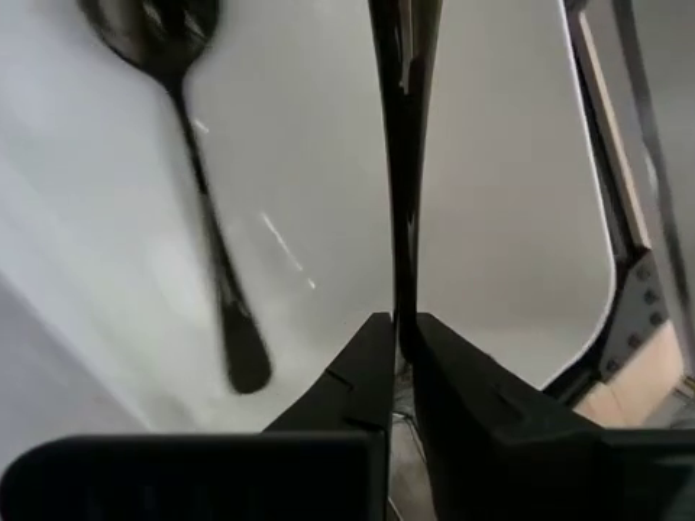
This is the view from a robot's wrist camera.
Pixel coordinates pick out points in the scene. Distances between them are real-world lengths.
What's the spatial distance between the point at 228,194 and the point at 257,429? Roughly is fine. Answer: approximately 10 cm
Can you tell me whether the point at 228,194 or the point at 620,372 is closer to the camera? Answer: the point at 228,194
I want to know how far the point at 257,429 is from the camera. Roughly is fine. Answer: approximately 20 cm
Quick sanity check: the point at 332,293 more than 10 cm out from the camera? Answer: yes
